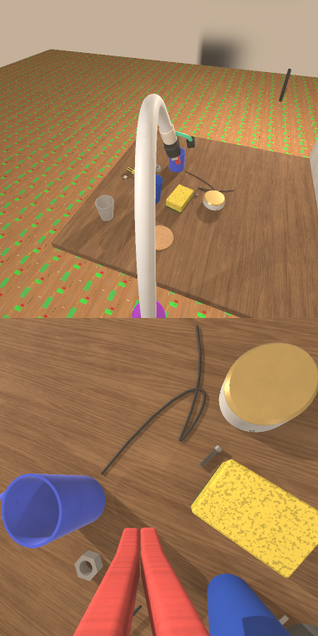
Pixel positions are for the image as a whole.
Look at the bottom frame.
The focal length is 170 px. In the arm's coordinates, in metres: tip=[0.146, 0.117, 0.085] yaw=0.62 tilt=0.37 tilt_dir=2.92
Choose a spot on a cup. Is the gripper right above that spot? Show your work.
Cup: pixel (238, 610)
Where the gripper would land: (162, 507)
Offset right in the image ≈ 0.072 m
Offset up in the image ≈ -0.073 m
Image right, in the arm's axes = (cos(yaw), sin(yaw)) = (cos(0.62), sin(0.62)) = (0.814, 0.581)
Image up, in the arm's axes = (-sin(yaw), cos(yaw)) = (-0.581, 0.814)
Move = offset right * image right + offset up * image up = 0.072 * (0.814, 0.581) + (-0.073) * (-0.581, 0.814) = (0.101, -0.018) m
Target = tip + move = (0.146, 0.117) + (0.101, -0.018) = (0.247, 0.099) m
Length of the move = sqrt(0.101^2 + (-0.018)^2) = 0.103 m
Lined up (within 0.02 m)? 0.103 >= 0.02, so no
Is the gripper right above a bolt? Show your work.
Bolt: pixel (211, 455)
Where the gripper would land: (162, 507)
Offset right in the image ≈ 0.062 m
Offset up in the image ≈ 0.068 m
Image right, in the arm's axes = (cos(yaw), sin(yaw)) = (cos(0.62), sin(0.62)) = (0.814, 0.581)
Image up, in the arm's axes = (-sin(yaw), cos(yaw)) = (-0.581, 0.814)
Move = offset right * image right + offset up * image up = 0.062 * (0.814, 0.581) + 0.068 * (-0.581, 0.814) = (0.011, 0.091) m
Target = tip + move = (0.146, 0.117) + (0.011, 0.091) = (0.157, 0.208) m
Length of the move = sqrt(0.011^2 + 0.091^2) = 0.092 m
Lined up (within 0.02 m)? 0.092 >= 0.02, so no
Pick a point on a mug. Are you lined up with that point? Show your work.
Mug: pixel (41, 507)
Where the gripper would land: (162, 507)
Offset right in the image ≈ -0.153 m
Offset up in the image ≈ 0.004 m
Image right, in the arm's axes = (cos(yaw), sin(yaw)) = (cos(0.62), sin(0.62)) = (0.814, 0.581)
Image up, in the arm's axes = (-sin(yaw), cos(yaw)) = (-0.581, 0.814)
Move = offset right * image right + offset up * image up = -0.153 * (0.814, 0.581) + 0.004 * (-0.581, 0.814) = (-0.127, -0.086) m
Target = tip + move = (0.146, 0.117) + (-0.127, -0.086) = (0.019, 0.031) m
Length of the move = sqrt((-0.127)^2 + (-0.086)^2) = 0.153 m
Lined up (within 0.02 m)? 0.153 >= 0.02, so no
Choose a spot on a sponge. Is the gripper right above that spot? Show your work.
Sponge: pixel (261, 517)
Where the gripper would land: (162, 507)
Offset right in the image ≈ 0.102 m
Offset up in the image ≈ 0.001 m
Image right, in the arm's axes = (cos(yaw), sin(yaw)) = (cos(0.62), sin(0.62)) = (0.814, 0.581)
Image up, in the arm's axes = (-sin(yaw), cos(yaw)) = (-0.581, 0.814)
Move = offset right * image right + offset up * image up = 0.102 * (0.814, 0.581) + 0.001 * (-0.581, 0.814) = (0.082, 0.060) m
Target = tip + move = (0.146, 0.117) + (0.082, 0.060) = (0.228, 0.177) m
Length of the move = sqrt(0.082^2 + 0.060^2) = 0.102 m
Lined up (within 0.02 m)? 0.102 >= 0.02, so no
